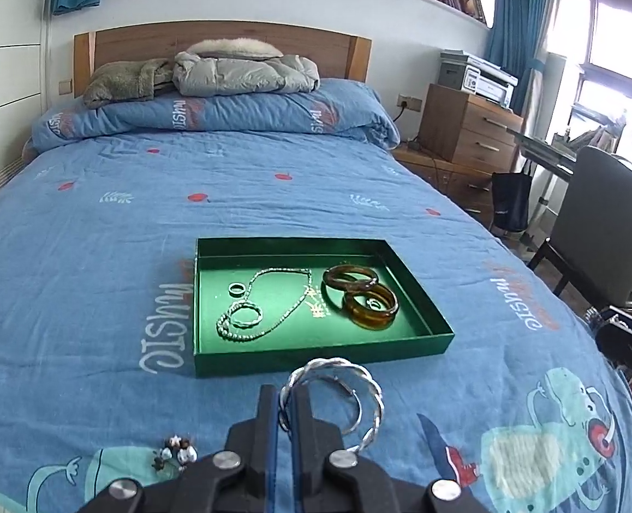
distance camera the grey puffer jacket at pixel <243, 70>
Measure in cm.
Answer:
116.2cm
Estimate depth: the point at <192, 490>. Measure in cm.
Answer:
5.8cm
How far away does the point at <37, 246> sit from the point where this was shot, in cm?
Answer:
44.3cm
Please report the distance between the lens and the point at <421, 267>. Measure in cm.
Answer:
56.9cm
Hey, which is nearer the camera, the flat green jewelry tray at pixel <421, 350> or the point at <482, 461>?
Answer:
The point at <482, 461>
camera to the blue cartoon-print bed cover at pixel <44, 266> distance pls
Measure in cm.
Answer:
40.3cm
